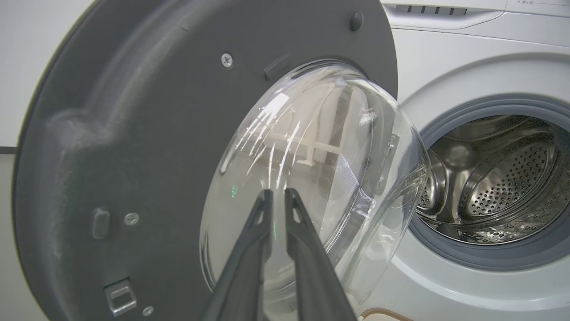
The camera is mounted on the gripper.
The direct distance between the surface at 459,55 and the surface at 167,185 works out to 0.450m.
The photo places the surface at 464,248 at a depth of 0.420m.
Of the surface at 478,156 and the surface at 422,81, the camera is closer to the surface at 422,81.
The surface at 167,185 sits 0.095m from the camera.
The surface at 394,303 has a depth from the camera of 0.488m.
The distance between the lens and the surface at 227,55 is 0.101m.
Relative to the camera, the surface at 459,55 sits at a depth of 0.342m.
